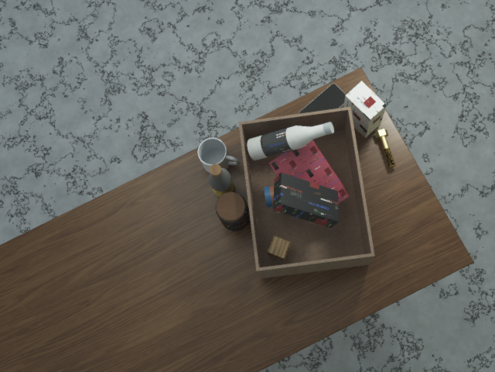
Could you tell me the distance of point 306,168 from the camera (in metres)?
1.899

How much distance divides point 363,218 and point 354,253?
0.132m

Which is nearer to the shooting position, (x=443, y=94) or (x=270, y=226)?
(x=270, y=226)

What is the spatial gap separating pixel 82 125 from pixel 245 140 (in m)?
1.065

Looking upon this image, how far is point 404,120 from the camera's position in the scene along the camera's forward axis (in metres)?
2.732

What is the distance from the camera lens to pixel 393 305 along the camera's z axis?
257.1cm

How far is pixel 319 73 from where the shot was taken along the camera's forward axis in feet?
9.203

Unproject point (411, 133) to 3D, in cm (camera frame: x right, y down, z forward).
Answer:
(62.6, -20.0, 271.8)

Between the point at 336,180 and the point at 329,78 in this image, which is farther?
the point at 329,78

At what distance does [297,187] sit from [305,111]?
1.101ft

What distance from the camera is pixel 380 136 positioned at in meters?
2.000

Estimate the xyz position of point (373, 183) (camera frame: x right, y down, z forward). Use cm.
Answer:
(35.6, -0.8, 200.1)

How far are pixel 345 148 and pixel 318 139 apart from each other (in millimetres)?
82

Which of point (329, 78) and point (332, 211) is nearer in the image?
point (332, 211)

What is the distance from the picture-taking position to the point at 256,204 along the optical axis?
6.592 ft

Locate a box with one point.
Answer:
(365, 108)

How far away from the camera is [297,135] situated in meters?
1.834

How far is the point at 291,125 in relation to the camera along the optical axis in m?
1.953
